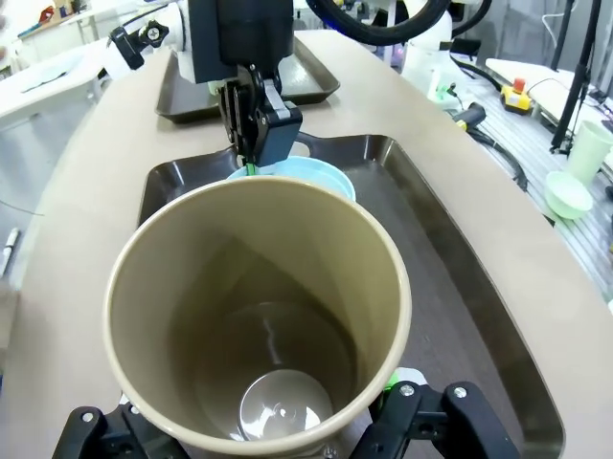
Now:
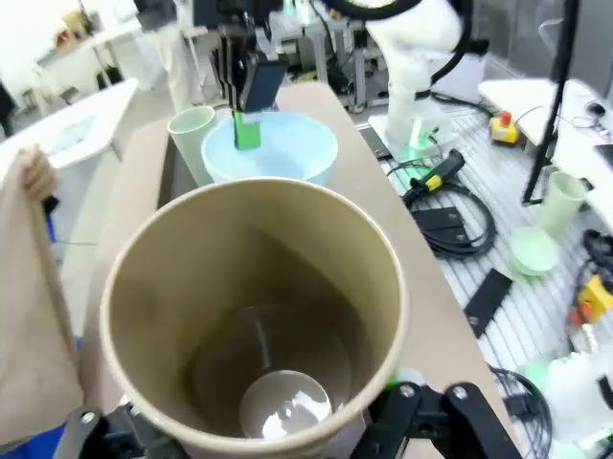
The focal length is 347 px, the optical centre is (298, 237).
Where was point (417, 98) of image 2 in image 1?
[440, 47]
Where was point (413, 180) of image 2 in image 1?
hidden
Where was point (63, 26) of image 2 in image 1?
[50, 3]
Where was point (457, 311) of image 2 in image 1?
[537, 215]
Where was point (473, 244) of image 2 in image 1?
hidden
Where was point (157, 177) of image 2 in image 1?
[156, 88]
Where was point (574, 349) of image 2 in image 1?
out of view
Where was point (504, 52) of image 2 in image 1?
hidden
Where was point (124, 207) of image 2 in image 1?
[112, 113]
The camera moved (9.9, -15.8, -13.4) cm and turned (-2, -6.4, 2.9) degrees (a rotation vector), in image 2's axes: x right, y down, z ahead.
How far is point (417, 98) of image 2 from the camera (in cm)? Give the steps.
Same point in image 1: (440, 47)
Lens distortion: too large to triangulate
Depth by eye ≈ 80.1 cm
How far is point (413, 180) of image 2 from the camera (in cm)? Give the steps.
Same point in image 1: hidden, so can't triangulate
Depth by eye ≈ 77.6 cm
